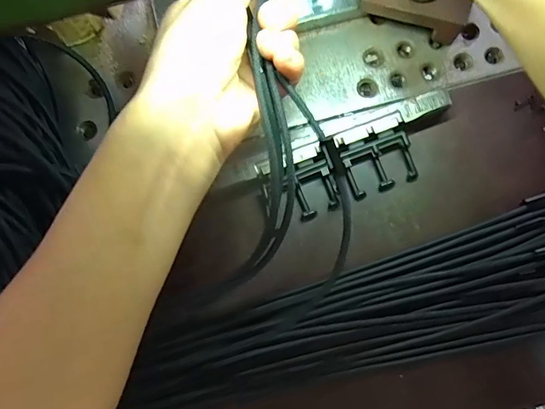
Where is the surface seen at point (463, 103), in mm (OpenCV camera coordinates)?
(139, -74, 306)

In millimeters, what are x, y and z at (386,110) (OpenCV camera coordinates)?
(79, -65, 291)

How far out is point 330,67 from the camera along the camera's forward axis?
31.4cm

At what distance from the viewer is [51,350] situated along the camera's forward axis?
173mm

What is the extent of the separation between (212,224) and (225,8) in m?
0.14

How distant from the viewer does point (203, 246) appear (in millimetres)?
293

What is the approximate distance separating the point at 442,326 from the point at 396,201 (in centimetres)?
9.2

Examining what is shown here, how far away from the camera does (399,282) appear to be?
27.8 cm

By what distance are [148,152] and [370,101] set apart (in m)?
0.18

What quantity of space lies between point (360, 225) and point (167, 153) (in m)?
0.16

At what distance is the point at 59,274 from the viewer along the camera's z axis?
0.574ft

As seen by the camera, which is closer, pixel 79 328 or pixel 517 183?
pixel 79 328

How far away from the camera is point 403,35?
12.52 inches

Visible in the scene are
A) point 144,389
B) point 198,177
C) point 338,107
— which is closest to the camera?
point 198,177

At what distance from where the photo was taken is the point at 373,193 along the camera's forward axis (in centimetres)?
30.1

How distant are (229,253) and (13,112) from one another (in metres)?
0.16

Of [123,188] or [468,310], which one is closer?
[123,188]

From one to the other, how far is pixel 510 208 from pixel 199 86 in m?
0.23

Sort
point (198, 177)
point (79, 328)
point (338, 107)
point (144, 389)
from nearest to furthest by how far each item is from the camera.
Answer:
1. point (79, 328)
2. point (198, 177)
3. point (144, 389)
4. point (338, 107)

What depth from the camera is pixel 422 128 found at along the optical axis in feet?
1.02

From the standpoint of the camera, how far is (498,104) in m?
0.30

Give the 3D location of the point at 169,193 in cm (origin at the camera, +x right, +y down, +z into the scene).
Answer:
(-4.8, -0.5, 19.9)

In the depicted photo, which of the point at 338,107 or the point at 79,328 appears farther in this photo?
the point at 338,107
